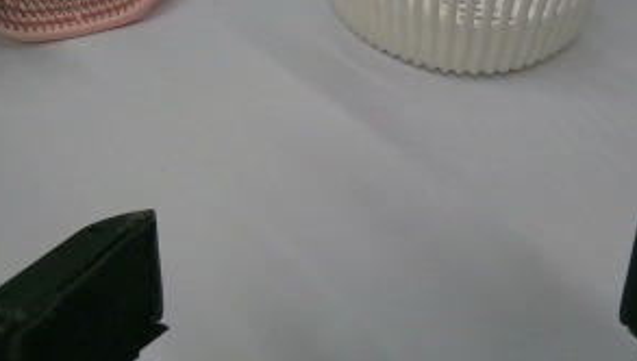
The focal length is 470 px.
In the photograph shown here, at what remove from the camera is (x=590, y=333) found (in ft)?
0.49

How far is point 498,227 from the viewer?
17.8 centimetres

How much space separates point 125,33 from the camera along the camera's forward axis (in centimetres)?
29.1

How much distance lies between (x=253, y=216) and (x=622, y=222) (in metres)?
0.14

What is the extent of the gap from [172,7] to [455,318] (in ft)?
0.84

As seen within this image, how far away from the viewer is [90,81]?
264 millimetres

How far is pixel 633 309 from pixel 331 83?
7.23 inches

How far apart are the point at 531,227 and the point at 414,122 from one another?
7.1 centimetres

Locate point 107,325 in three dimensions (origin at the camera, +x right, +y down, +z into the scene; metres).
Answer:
(-0.032, 0.022, 0.073)

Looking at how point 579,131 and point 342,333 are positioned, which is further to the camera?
point 579,131

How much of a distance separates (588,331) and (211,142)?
171 mm

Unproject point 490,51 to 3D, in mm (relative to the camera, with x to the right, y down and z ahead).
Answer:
(81, -61, 219)

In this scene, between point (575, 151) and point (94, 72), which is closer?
point (575, 151)

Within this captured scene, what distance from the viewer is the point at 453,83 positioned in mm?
232

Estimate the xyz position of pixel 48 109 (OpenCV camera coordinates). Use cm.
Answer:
(-14.0, -3.7, 25.3)

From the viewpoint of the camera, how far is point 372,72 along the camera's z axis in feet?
0.80

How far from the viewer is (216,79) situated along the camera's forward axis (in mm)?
254

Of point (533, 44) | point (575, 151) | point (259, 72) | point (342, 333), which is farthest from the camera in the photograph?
point (259, 72)

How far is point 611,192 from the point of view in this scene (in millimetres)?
182

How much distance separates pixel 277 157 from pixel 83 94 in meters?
0.12

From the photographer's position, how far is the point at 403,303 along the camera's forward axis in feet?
0.54

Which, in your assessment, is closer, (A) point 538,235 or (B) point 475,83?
(A) point 538,235

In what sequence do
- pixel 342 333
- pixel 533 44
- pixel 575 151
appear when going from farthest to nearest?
1. pixel 533 44
2. pixel 575 151
3. pixel 342 333
